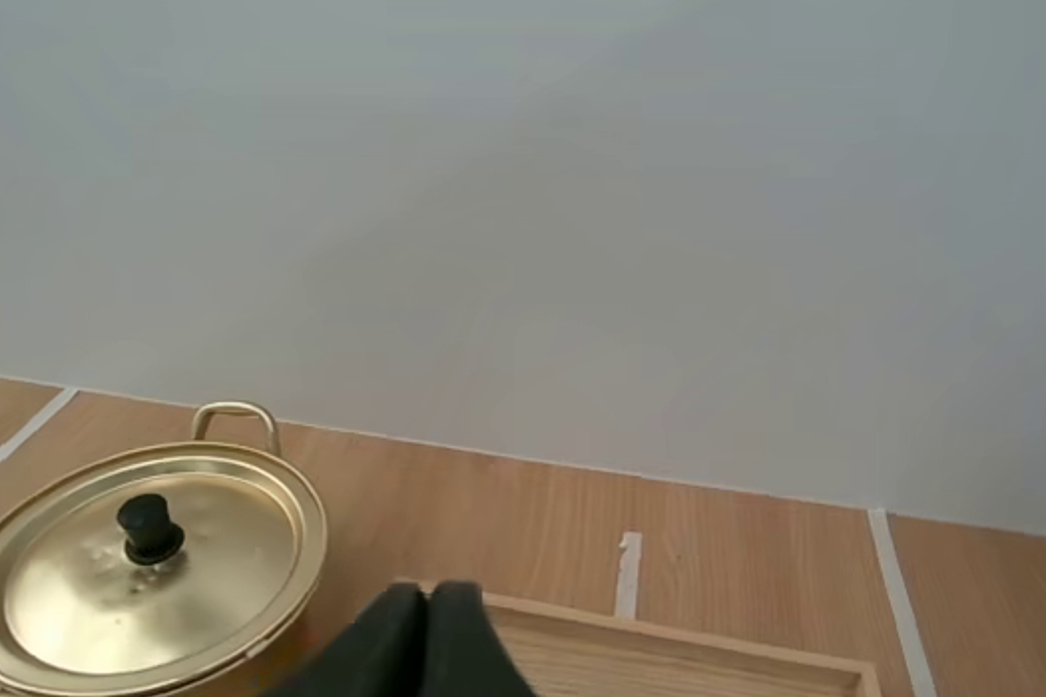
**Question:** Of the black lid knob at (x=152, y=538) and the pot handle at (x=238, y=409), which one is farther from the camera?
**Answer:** The pot handle

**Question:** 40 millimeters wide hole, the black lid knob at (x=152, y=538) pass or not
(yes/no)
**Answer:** Yes

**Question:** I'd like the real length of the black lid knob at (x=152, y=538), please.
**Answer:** About 34 millimeters

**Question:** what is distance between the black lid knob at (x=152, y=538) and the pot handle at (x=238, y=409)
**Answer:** About 108 millimeters

